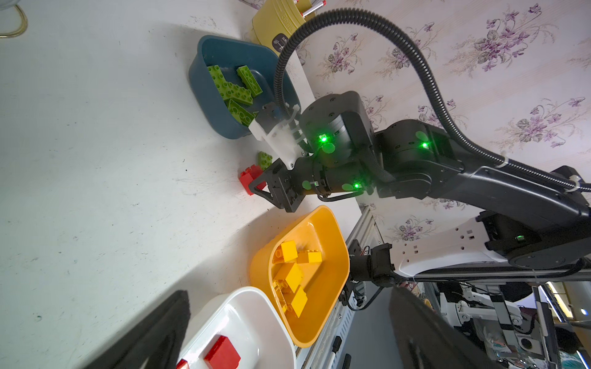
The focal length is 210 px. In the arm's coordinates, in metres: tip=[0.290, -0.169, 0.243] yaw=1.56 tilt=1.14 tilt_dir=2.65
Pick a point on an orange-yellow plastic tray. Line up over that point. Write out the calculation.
Orange-yellow plastic tray: at (315, 232)
Where the gripper would land: (143, 299)
Gap right in the image ≈ 0.328 m
Gap up in the image ≈ 0.132 m
Image right, in the arm's axes = (cos(yaw), sin(yaw)) = (cos(1.56), sin(1.56)) = (0.011, 1.000)
Image up, in the arm's axes = (-sin(yaw), cos(yaw)) = (-1.000, 0.011)
Move = gap right * image right + gap up * image up = 0.328 * (0.011, 1.000) + 0.132 * (-1.000, 0.011) = (-0.128, 0.329) m
Goal = tip + move = (0.290, -0.169) + (-0.128, 0.329) = (0.162, 0.160) m
Distance to move = sqrt((-0.128)^2 + 0.329^2) = 0.353 m
Already lined up (within 0.02 m)? 0.353 >= 0.02, so no
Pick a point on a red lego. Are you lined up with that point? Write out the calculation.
Red lego: at (222, 358)
Where the gripper would land: (143, 299)
Gap right in the image ≈ 0.105 m
Gap up in the image ≈ -0.065 m
Image right, in the arm's axes = (cos(yaw), sin(yaw)) = (cos(1.56), sin(1.56)) = (0.011, 1.000)
Image up, in the arm's axes = (-sin(yaw), cos(yaw)) = (-1.000, 0.011)
Move = gap right * image right + gap up * image up = 0.105 * (0.011, 1.000) + (-0.065) * (-1.000, 0.011) = (0.066, 0.104) m
Goal = tip + move = (0.290, -0.169) + (0.066, 0.104) = (0.356, -0.065) m
Distance to move = sqrt(0.066^2 + 0.104^2) = 0.123 m
Lined up (within 0.02 m)? 0.123 >= 0.02, so no
